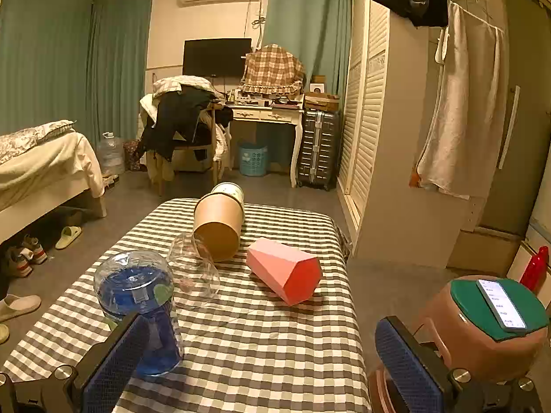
With x increasing rightward, is the step dx from the brown stool @ 480,347 to the image centre positive?
no
After the wrist spins the camera half a turn around its viewing axis, where would the pink faceted cup @ 286,270 be relative to the brown stool @ 480,347: right or left?
right
If this image loads line by line from the top down, which of the brown stool @ 480,347 or the tan paper cup @ 218,223 appears on screen first?
the tan paper cup
If you pan a magnifier downward starting at the photo's top edge, which of the tan paper cup @ 218,223 or the brown stool @ 480,347 does it pass over first?
the tan paper cup
